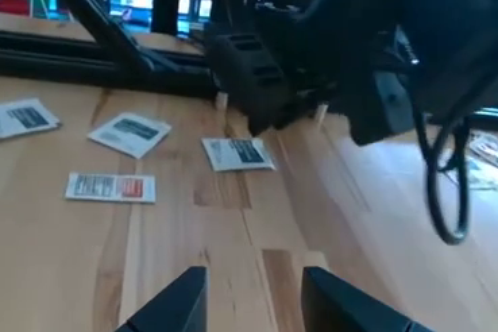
The hand is nearer to either the small white packet at <116, 188> or the white printed packet at <14, 119>, and that one is the small white packet.
